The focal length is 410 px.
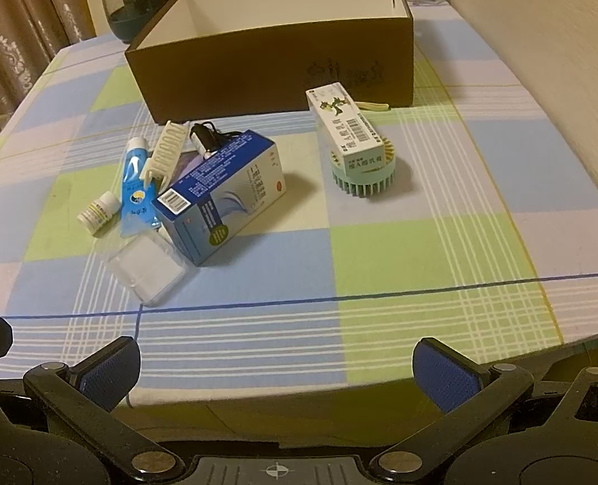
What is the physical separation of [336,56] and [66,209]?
1.214 feet

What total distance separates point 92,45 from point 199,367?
823mm

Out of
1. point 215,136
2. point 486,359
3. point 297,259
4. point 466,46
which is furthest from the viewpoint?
point 466,46

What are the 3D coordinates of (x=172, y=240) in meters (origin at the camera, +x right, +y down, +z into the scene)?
(-0.113, -0.002, 0.370)

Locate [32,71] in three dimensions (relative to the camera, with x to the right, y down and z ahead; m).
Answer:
(-1.292, -0.845, 1.637)

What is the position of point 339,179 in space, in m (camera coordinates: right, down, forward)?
(0.039, -0.061, 0.405)

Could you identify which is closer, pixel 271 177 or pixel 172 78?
pixel 271 177

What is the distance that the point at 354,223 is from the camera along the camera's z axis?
0.389m

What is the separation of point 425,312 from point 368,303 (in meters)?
0.047

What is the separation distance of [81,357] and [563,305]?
0.425 m

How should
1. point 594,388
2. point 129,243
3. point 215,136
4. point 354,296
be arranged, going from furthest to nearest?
1. point 215,136
2. point 129,243
3. point 354,296
4. point 594,388

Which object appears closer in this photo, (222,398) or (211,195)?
(222,398)

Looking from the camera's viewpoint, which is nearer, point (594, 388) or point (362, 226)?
point (594, 388)

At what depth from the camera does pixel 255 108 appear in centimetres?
51.1

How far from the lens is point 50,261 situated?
414 millimetres

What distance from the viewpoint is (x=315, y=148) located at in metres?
0.463

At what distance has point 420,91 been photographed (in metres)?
0.507

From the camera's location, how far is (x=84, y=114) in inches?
23.55

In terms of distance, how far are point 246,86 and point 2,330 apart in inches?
16.03

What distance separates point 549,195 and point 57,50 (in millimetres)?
1964

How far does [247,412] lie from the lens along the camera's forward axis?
31.4 centimetres

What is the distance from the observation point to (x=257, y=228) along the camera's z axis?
0.401 metres

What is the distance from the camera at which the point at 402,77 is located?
45.5cm
